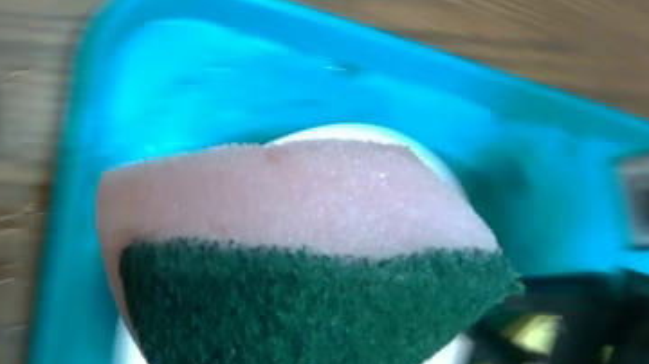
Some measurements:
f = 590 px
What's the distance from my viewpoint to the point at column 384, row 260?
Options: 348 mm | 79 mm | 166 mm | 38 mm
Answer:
79 mm
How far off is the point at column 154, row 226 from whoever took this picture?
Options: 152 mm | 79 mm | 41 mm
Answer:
79 mm
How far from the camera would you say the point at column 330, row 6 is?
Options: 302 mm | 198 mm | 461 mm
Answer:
302 mm
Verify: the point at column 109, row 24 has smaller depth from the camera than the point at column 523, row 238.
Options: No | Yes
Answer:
Yes
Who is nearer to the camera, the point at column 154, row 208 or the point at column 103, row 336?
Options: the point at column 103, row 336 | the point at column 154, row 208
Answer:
the point at column 154, row 208
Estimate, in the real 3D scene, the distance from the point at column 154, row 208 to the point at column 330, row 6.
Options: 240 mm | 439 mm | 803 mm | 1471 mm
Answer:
240 mm
